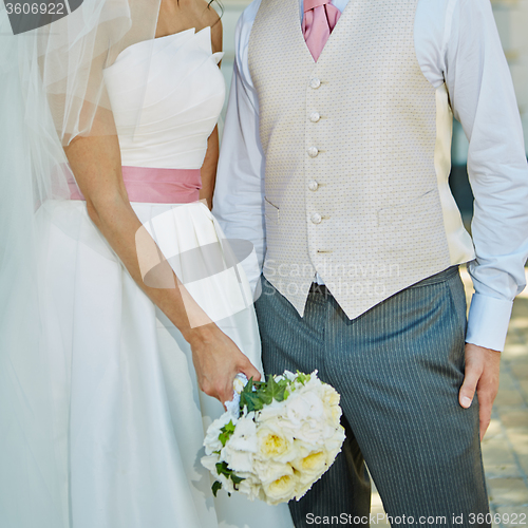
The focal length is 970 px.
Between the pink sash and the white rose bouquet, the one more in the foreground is the white rose bouquet.
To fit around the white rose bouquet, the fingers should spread 0.2 m.
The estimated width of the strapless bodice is 0.2 m.
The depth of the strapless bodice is 1.6 m.
